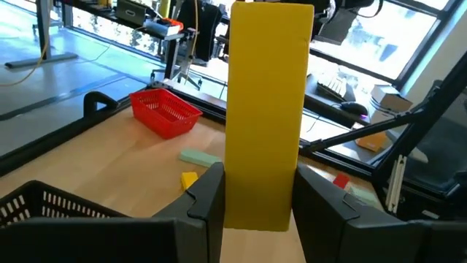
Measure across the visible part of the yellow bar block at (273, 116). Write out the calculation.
Real size ≈ 2.9 cm
Opposite edges: (226, 114), (300, 118)
Size in pixels = √((300 − 226)² + (118 − 114)²) = 74 px
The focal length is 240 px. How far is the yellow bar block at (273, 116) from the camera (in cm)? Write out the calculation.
Depth = focal length × real size / size in pixels = 240 × 2.9 / 74 = 9.4 cm
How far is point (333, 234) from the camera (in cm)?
6.5
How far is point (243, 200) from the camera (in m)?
0.100
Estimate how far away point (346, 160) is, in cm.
73.4
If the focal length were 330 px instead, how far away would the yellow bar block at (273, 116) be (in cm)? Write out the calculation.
Depth = focal length × real size / size in pixels = 330 × 2.9 / 74 = 12.9 cm
